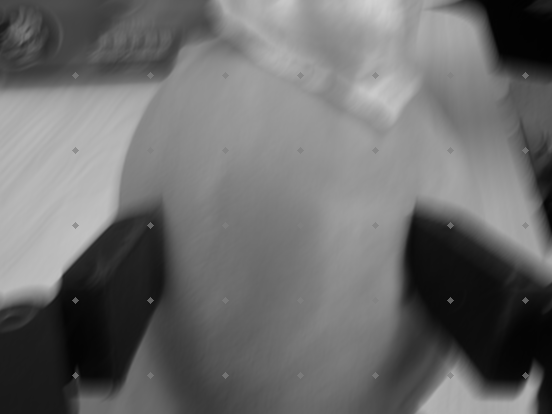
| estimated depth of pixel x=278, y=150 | 8.4 cm |
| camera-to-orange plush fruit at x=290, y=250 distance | 8.2 cm |
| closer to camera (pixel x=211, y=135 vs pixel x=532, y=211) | pixel x=211, y=135 |
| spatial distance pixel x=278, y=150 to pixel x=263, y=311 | 3.5 cm |
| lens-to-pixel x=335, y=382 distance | 8.1 cm |
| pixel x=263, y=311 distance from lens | 8.0 cm |
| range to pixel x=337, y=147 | 9.4 cm |
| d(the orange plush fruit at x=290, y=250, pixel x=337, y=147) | 3.0 cm |
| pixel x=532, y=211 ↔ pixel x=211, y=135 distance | 21.5 cm |
